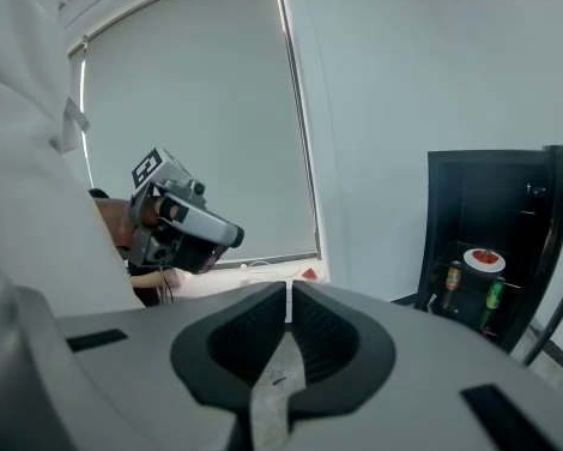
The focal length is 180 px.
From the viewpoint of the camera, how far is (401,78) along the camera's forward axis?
627mm

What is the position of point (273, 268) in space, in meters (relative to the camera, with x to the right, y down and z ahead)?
(-0.054, 0.292, 1.245)

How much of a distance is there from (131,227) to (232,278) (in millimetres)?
1054

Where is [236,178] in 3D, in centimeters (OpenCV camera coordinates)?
(-27.4, -28.0, 105.1)

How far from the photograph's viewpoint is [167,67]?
2.682 feet

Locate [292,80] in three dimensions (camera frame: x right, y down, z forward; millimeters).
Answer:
(54, -818, 832)

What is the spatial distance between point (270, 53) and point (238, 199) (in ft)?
3.003

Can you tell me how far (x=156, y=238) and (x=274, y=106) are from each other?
975mm

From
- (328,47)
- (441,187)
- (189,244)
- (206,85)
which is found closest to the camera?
(189,244)

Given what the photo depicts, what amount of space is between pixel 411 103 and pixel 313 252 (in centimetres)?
106.7

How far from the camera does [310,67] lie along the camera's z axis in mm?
653

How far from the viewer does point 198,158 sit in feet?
3.353

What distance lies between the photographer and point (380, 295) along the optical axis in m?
1.080

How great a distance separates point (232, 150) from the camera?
99.3 centimetres

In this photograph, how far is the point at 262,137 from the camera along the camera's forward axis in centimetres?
95.6

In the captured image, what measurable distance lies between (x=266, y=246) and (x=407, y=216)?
88.6 cm

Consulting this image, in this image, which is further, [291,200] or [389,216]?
[291,200]

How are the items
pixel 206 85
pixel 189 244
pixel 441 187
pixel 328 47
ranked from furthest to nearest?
pixel 206 85
pixel 328 47
pixel 441 187
pixel 189 244

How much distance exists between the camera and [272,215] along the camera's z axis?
1.126 meters

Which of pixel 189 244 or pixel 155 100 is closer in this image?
pixel 189 244

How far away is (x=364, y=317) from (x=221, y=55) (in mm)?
1340

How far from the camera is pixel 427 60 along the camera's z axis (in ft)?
1.841
